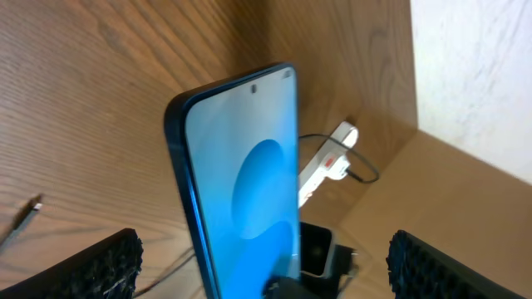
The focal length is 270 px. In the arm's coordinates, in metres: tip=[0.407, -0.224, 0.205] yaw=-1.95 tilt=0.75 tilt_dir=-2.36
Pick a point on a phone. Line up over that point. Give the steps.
Phone: at (231, 119)
Where the gripper would land: (240, 217)
Gap right in the image ≈ 0.008 m, after correcting for the viewing angle (in raw pixels, the point is left of the landing spot)
Gap up in the image ≈ 0.036 m
Image right, in the arm's axes = (cos(yaw), sin(yaw)) = (cos(-1.95), sin(-1.95)) = (-0.370, -0.929)
Image up, in the arm's axes = (-sin(yaw), cos(yaw)) = (0.929, -0.370)
Move = gap right × image right + gap up × image up = 0.008 × (-0.370, -0.929) + 0.036 × (0.929, -0.370) = (0.030, -0.021) m
Target = tip + move = (0.407, -0.224) + (0.030, -0.021) = (0.437, -0.245) m
Length of the move = √(0.030² + (-0.021)²) = 0.037 m
Already lined up (within 0.02 m)? 0.037 ≥ 0.02, so no
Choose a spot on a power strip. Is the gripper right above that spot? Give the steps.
Power strip: at (327, 165)
Where the gripper would land: (240, 217)
Gap right in the image ≈ 0.286 m
Gap up in the image ≈ -0.268 m, after correcting for the viewing angle (in raw pixels, the point is above the landing spot)
Image right, in the arm's axes = (cos(yaw), sin(yaw)) = (cos(-1.95), sin(-1.95)) = (-0.370, -0.929)
Image up, in the arm's axes = (-sin(yaw), cos(yaw)) = (0.929, -0.370)
Move = gap right × image right + gap up × image up = 0.286 × (-0.370, -0.929) + (-0.268) × (0.929, -0.370) = (-0.355, -0.167) m
Target = tip + move = (0.407, -0.224) + (-0.355, -0.167) = (0.052, -0.391) m
Length of the move = √((-0.355)² + (-0.167)²) = 0.392 m
Lined up (within 0.02 m)? 0.392 ≥ 0.02, so no
